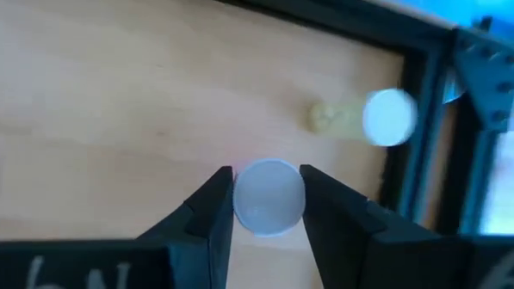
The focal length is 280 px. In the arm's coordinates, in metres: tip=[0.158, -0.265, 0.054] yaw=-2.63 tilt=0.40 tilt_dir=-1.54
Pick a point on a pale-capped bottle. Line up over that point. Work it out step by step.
Pale-capped bottle: at (266, 194)
Spot straight below the gripper: (263, 180)
Offset right in the picture ≈ -0.004 m
Offset up in the picture ≈ -0.003 m
Picture right, in the arm's axes = (cos(yaw), sin(yaw)) = (cos(-2.63), sin(-2.63)) = (-0.872, -0.490)
Picture up, in the arm's axes = (-sin(yaw), cos(yaw)) = (0.490, -0.872)
Move = offset right × picture right + offset up × picture up = -0.004 × (-0.872, -0.490) + (-0.003) × (0.490, -0.872) = (0.002, 0.005) m
New position = tip + move = (0.158, -0.265) + (0.002, 0.005) = (0.160, -0.260) m
Length of the move = √(0.002² + 0.005²) = 0.005 m
Lined up already (within 0.02 m)? 0.005 < 0.02, so yes
